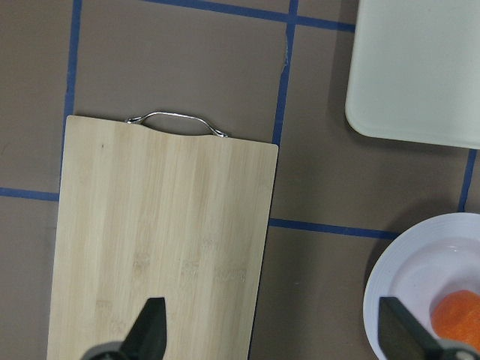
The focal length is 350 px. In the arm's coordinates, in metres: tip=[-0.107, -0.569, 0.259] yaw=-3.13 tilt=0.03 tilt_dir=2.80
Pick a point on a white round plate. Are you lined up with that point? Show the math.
White round plate: pixel (432, 262)
Where the gripper would land: (247, 206)
Offset right in the picture ≈ 0.227 m
Offset up in the picture ≈ -0.074 m
Picture right, in the arm's axes = (cos(yaw), sin(yaw)) = (cos(-3.13), sin(-3.13)) = (-1.000, -0.012)
Picture up, in the arm's axes = (-sin(yaw), cos(yaw)) = (0.012, -1.000)
Move = offset right × picture right + offset up × picture up = 0.227 × (-1.000, -0.012) + (-0.074) × (0.012, -1.000) = (-0.228, 0.071) m
Goal = tip + move = (-0.107, -0.569) + (-0.228, 0.071) = (-0.335, -0.498) m
Distance to move = √((-0.228)² + 0.071²) = 0.239 m
Lined up (within 0.02 m)? 0.239 ≥ 0.02, so no
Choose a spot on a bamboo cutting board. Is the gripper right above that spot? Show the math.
Bamboo cutting board: pixel (163, 211)
Where the gripper would land: (247, 206)
Offset right in the picture ≈ -0.097 m
Offset up in the picture ≈ -0.005 m
Picture right, in the arm's axes = (cos(yaw), sin(yaw)) = (cos(-3.13), sin(-3.13)) = (-1.000, -0.012)
Picture up, in the arm's axes = (-sin(yaw), cos(yaw)) = (0.012, -1.000)
Move = offset right × picture right + offset up × picture up = -0.097 × (-1.000, -0.012) + (-0.005) × (0.012, -1.000) = (0.097, 0.006) m
Goal = tip + move = (-0.107, -0.569) + (0.097, 0.006) = (-0.010, -0.563) m
Distance to move = √(0.097² + 0.006²) = 0.097 m
Lined up (within 0.02 m)? 0.097 ≥ 0.02, so no
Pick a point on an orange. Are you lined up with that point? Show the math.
Orange: pixel (455, 316)
Where the gripper would land: (247, 206)
Offset right in the picture ≈ 0.243 m
Offset up in the picture ≈ -0.132 m
Picture right, in the arm's axes = (cos(yaw), sin(yaw)) = (cos(-3.13), sin(-3.13)) = (-1.000, -0.012)
Picture up, in the arm's axes = (-sin(yaw), cos(yaw)) = (0.012, -1.000)
Move = offset right × picture right + offset up × picture up = 0.243 × (-1.000, -0.012) + (-0.132) × (0.012, -1.000) = (-0.245, 0.129) m
Goal = tip + move = (-0.107, -0.569) + (-0.245, 0.129) = (-0.352, -0.440) m
Distance to move = √((-0.245)² + 0.129²) = 0.277 m
Lined up (within 0.02 m)? 0.277 ≥ 0.02, so no
